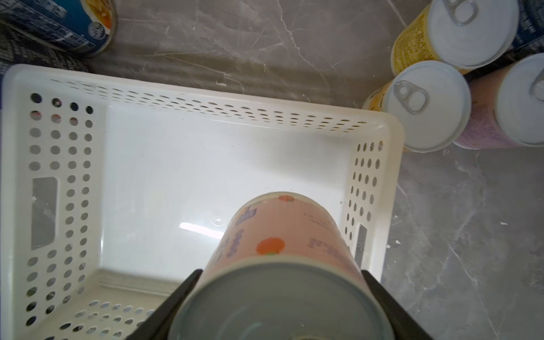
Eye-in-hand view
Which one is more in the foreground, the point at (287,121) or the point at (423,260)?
the point at (287,121)
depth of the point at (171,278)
~10.1 in
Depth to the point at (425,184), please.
~9.3 in
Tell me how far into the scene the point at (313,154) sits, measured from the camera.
~9.3 in
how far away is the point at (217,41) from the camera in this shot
~9.2 in
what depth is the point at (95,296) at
~8.9 in
